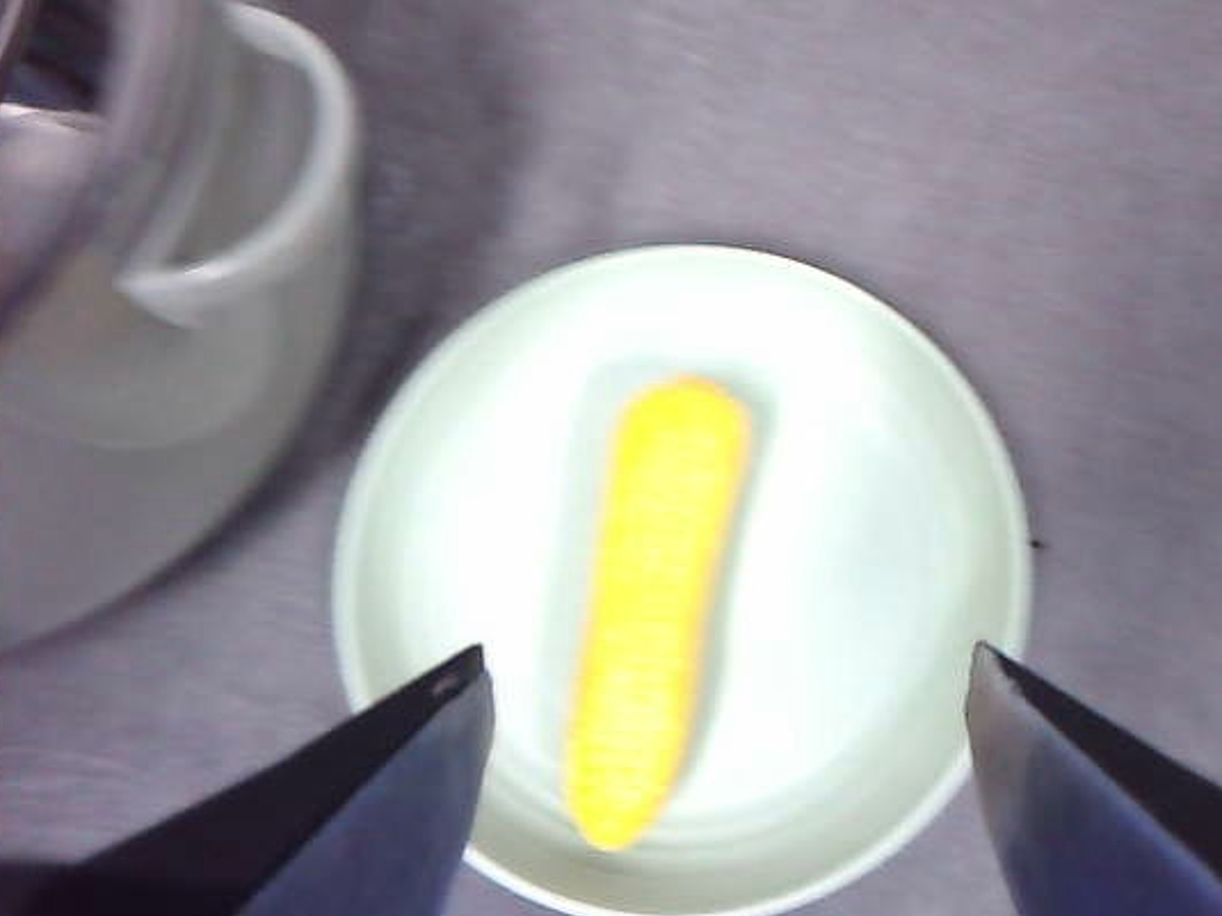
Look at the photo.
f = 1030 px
How wide do my fingers need to spread to hold the corn?

0.03 metres

Let me know the length of the corn.

0.13 metres

Depth-wise, which is further back, the plate or the corn?

the plate

Between the corn at (645, 604) and the plate at (898, 499), what's the distance?

0.09 metres

